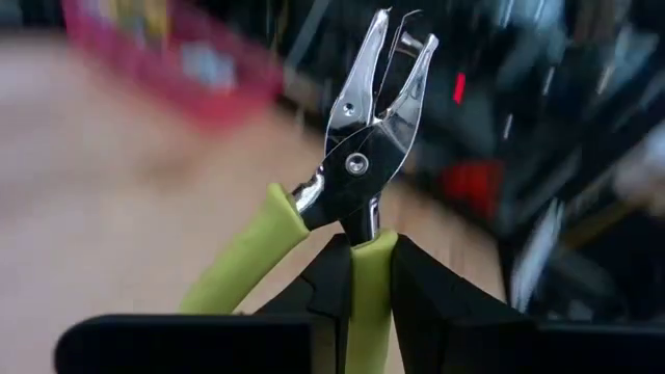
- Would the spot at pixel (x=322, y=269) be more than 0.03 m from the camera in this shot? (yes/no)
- yes
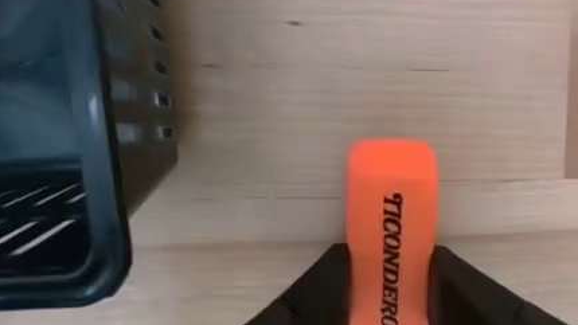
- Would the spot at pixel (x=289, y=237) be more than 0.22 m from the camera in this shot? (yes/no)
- no
